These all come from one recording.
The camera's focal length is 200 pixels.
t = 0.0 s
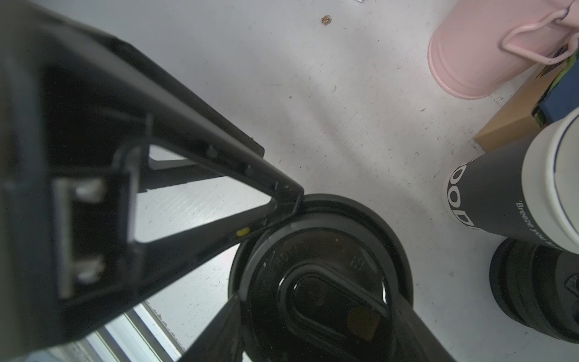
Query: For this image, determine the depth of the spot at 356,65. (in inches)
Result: 8.8 inches
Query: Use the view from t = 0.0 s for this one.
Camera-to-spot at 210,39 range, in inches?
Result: 8.8 inches
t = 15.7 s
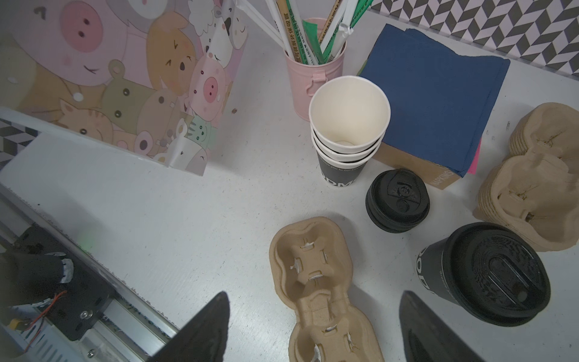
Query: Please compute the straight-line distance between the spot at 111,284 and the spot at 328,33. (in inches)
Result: 18.7 inches
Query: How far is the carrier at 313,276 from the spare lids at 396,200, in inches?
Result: 6.0 inches
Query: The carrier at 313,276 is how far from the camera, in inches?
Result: 11.2 inches
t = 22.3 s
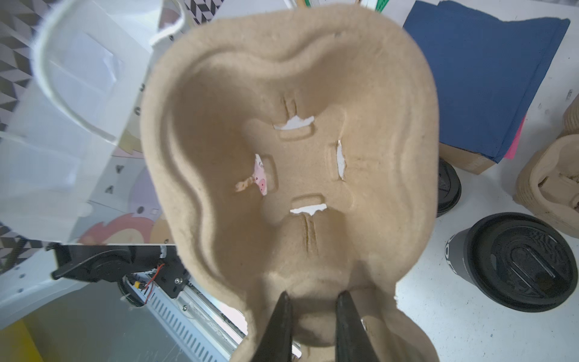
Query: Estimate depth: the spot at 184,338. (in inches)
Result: 14.0 inches
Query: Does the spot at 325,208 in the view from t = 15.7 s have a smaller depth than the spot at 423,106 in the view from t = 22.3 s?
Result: Nope
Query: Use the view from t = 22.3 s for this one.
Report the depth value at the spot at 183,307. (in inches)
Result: 14.6 inches
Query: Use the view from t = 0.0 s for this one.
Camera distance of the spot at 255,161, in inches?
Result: 3.3 inches
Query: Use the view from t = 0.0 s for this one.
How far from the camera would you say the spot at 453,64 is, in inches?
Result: 7.8 inches
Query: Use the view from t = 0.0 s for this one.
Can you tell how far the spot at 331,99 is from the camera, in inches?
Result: 8.6 inches
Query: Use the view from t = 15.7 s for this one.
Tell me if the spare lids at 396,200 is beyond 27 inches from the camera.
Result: Nope
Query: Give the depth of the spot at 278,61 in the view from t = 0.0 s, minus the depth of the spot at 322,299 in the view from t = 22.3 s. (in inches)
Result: 5.5 inches
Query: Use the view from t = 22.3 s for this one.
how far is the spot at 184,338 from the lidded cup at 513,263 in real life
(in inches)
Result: 18.6 inches
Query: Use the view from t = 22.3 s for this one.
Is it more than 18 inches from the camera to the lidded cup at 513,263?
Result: Nope
